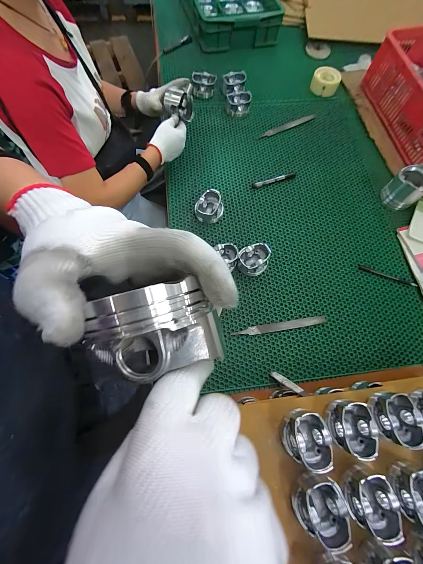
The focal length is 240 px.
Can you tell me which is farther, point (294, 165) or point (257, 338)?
point (294, 165)

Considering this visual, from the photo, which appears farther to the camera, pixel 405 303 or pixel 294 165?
pixel 294 165

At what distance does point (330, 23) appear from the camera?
106.8cm

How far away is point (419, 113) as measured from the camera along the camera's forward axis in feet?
2.299

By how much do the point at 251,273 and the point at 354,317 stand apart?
284 millimetres

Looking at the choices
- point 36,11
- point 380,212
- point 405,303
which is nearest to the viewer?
point 36,11

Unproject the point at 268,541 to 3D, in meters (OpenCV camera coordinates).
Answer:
(0.022, 0.101, 0.094)

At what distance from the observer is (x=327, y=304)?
621 mm

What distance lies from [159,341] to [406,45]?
49.79 inches

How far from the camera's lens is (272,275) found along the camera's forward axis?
2.109ft

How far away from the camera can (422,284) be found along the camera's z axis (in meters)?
0.627

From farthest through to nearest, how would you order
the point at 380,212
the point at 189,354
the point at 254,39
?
the point at 254,39
the point at 380,212
the point at 189,354

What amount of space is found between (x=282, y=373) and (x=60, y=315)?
1.777 ft

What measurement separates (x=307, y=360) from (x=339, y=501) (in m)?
0.261

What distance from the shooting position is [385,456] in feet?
1.393

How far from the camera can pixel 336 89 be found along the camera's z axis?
33.51 inches

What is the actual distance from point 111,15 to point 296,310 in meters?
2.732

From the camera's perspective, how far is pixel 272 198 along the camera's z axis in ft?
2.390

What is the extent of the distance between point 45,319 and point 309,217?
0.733m

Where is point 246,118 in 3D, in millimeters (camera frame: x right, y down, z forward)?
(120, -558, 823)

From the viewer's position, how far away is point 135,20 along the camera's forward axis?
1.892m

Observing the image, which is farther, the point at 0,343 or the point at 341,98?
the point at 341,98

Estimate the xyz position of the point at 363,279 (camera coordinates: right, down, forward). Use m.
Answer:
(0.407, -0.007, 0.643)
